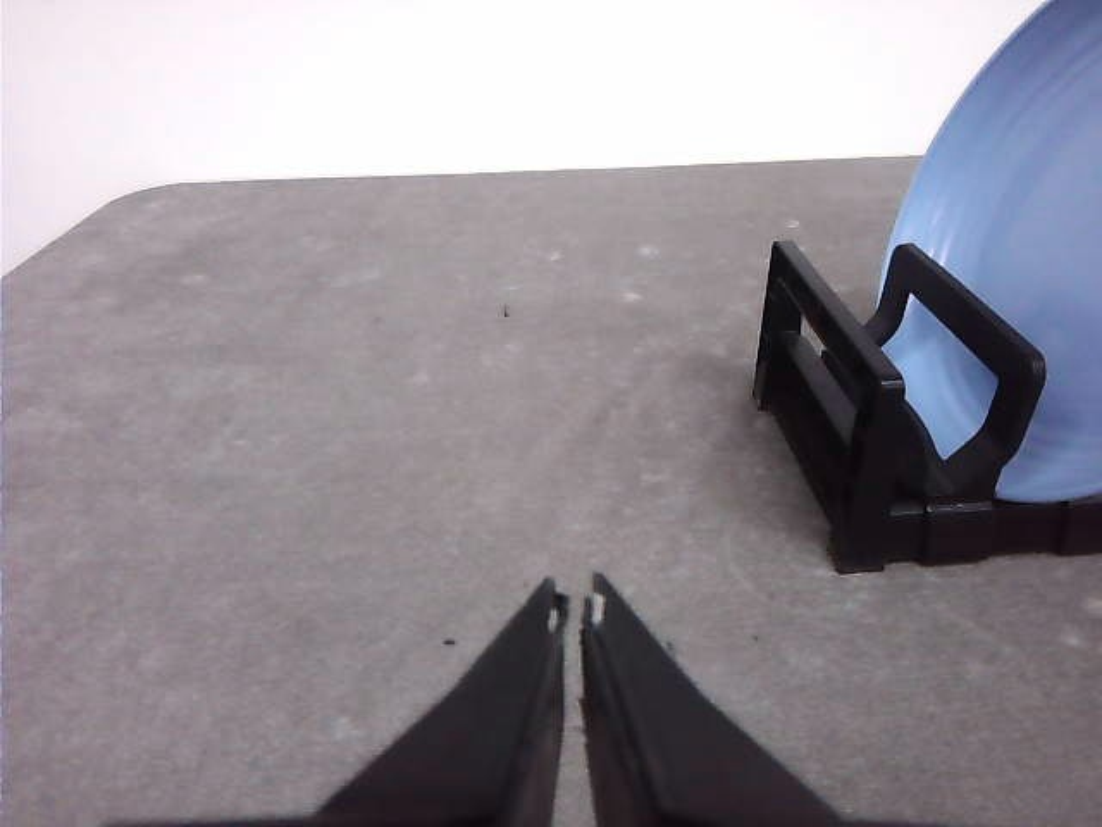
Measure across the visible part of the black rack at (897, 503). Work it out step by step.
Real size ~ 13.1 cm
Edges: (911, 245), (937, 564)
Apparent size = sqrt((937 - 911)**2 + (564 - 245)**2) = 320 px
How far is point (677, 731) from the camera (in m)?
0.080
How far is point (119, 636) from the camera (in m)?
0.265
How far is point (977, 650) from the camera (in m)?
0.251
